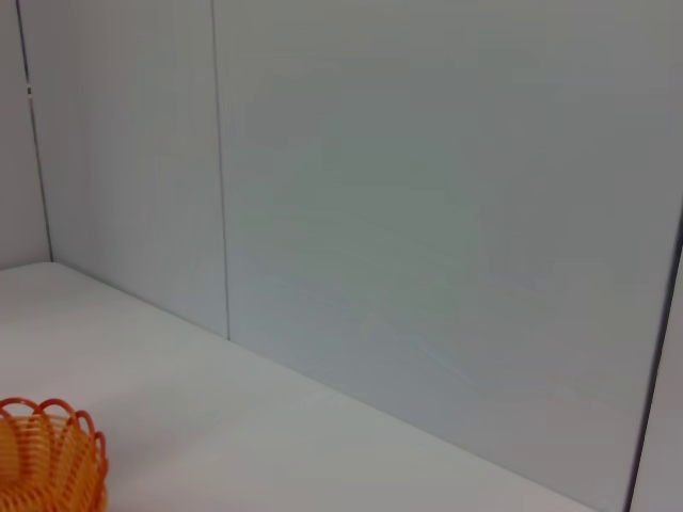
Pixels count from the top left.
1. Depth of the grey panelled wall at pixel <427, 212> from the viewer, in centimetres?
Close to 44.7 centimetres.
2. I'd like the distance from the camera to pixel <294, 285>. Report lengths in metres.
That's 0.562 metres.
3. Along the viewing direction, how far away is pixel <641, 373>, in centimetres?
Its depth is about 37.8 centimetres.
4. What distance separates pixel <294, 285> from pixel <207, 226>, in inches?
I'd say 4.8 inches.
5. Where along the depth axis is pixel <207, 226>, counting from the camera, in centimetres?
Looks like 62.6 centimetres.
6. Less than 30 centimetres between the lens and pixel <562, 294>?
nope
